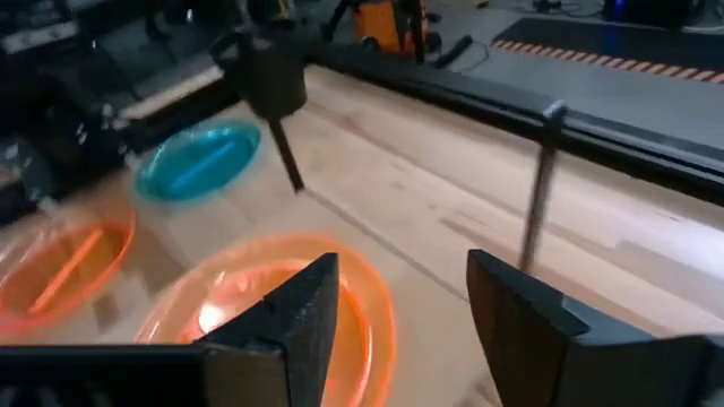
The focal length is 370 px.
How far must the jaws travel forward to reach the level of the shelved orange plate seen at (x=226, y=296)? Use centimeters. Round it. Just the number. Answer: 11
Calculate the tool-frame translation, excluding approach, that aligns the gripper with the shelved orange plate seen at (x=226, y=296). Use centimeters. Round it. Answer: left by 11, down by 9
